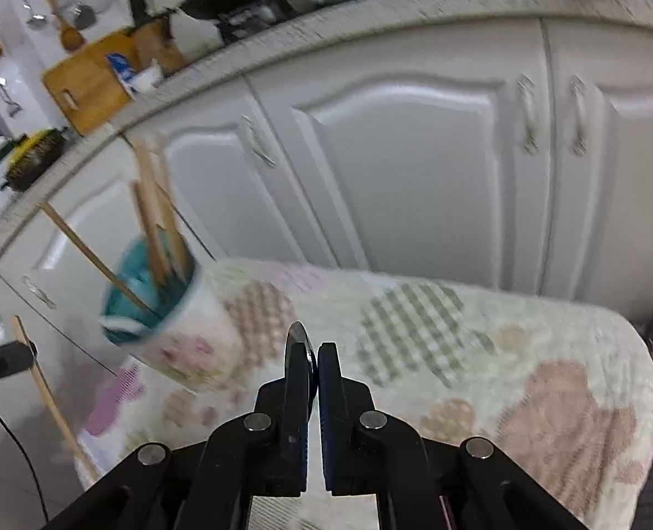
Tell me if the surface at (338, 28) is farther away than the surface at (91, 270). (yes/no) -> no
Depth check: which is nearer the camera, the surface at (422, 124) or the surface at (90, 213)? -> the surface at (422, 124)
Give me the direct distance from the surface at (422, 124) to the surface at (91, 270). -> approximately 30.8 inches
